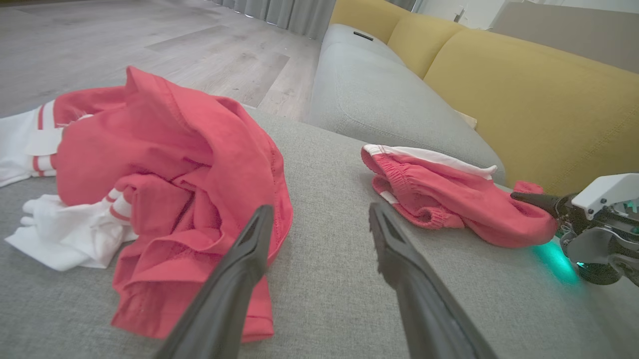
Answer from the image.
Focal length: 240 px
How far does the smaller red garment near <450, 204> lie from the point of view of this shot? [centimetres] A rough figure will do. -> The smaller red garment near <450, 204> sits about 25 centimetres away.
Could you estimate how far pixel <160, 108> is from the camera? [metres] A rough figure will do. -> Its depth is about 0.13 metres.
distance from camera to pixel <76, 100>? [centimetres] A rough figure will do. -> Its depth is about 20 centimetres.
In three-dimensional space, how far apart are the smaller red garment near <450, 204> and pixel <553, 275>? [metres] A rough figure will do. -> Straight line: 0.17 metres.
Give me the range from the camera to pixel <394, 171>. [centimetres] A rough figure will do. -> It's roughly 25 centimetres from the lens.
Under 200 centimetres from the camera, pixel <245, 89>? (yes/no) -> yes
